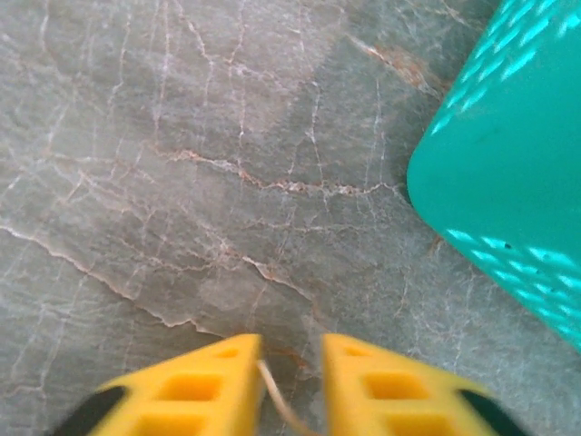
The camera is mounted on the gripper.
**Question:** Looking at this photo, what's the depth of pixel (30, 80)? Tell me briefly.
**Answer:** The camera is separated from pixel (30, 80) by 3.3 in.

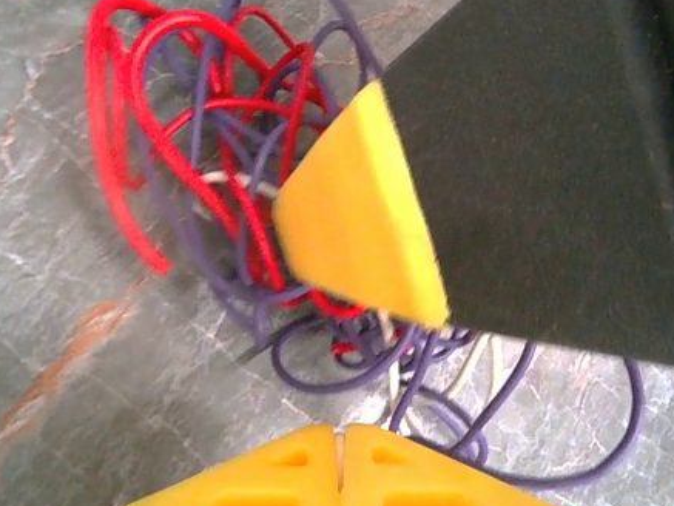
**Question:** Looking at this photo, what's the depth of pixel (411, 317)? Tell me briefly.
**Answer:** The camera is separated from pixel (411, 317) by 3.4 in.

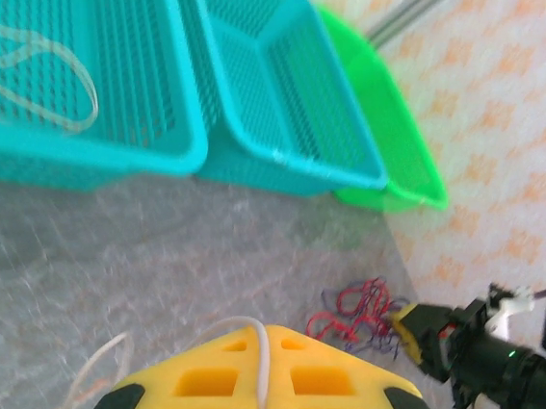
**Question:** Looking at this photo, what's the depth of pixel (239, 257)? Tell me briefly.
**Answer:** The camera is separated from pixel (239, 257) by 15.2 in.

